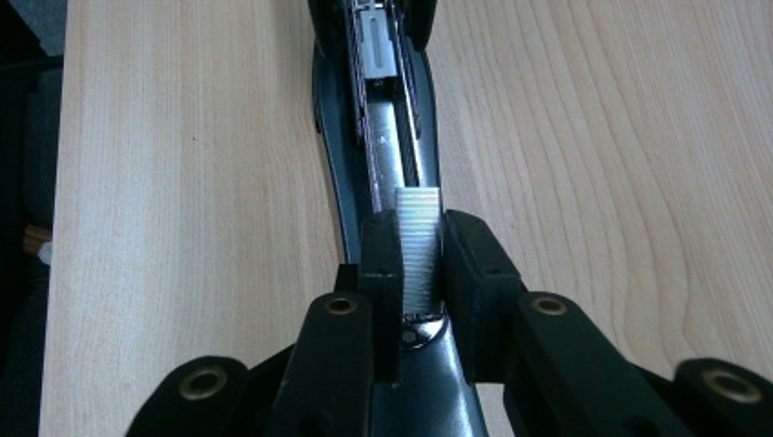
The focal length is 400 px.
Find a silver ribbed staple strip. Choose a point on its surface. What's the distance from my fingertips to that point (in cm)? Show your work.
Where the fingertips would meet: at (416, 248), depth ≈ 11.2 cm
Silver ribbed staple strip: at (416, 199), depth ≈ 10.8 cm
Forward = object depth - fingertip depth = 10.8 - 11.2 = -0.4 cm
Right of the fingertips ≈ 0.0 cm
Down from the fingertips ≈ -1.4 cm
Total distance = √(forward² + right² + down²) = √((-0.4)² + 0.0² + (-1.4)²) = 1.5 cm
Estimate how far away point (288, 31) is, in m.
0.191
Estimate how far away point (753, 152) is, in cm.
18.3
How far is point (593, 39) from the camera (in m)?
0.197
